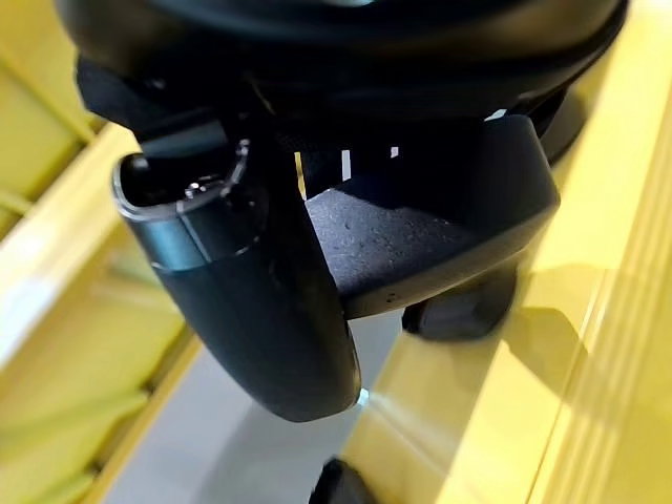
Weighing the spot at (547, 181) against the spot at (611, 453) for camera distance, the nearer is the spot at (547, 181).
The distance from the camera to the spot at (401, 118) is 62 mm.
In this image, the depth of the spot at (615, 399) is roughly 262 mm.
The depth of the spot at (491, 227) is 80 mm.
In camera coordinates, the spot at (318, 287) has a depth of 78 mm.
